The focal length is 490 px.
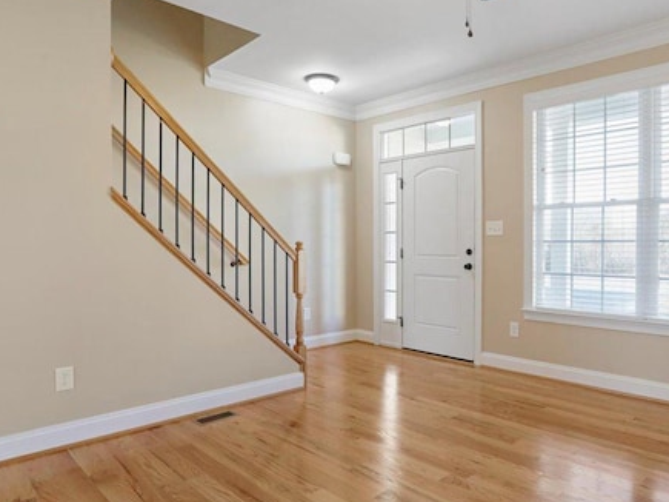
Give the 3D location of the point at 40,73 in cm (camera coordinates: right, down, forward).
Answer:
(-157, -96, 276)

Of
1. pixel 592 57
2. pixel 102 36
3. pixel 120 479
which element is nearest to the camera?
pixel 120 479

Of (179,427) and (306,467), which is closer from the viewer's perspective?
(306,467)

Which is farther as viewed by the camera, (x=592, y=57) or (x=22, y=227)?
(x=592, y=57)

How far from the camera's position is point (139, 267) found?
10.2 ft

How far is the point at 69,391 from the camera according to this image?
2.89 metres

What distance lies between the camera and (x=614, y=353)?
357 centimetres

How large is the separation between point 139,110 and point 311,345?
9.06 feet

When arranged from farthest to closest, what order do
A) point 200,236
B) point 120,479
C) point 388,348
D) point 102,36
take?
point 388,348, point 200,236, point 102,36, point 120,479

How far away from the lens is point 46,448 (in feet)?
9.20

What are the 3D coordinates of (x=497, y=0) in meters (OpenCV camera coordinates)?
(1.04, -1.60, 3.00)

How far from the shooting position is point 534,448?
2650 mm

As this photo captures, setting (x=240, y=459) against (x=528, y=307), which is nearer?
(x=240, y=459)

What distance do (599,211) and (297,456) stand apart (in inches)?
111

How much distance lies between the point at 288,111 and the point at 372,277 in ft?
6.51

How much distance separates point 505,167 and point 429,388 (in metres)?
2.02

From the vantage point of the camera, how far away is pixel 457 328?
4.66 m

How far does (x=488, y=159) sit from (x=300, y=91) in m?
2.04

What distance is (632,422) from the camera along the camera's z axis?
2.97 metres

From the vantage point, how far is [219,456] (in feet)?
8.87

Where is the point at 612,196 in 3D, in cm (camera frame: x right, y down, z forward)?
(212, -42, 355)

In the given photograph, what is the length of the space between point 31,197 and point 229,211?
1974 millimetres

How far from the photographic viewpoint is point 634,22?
3237 mm
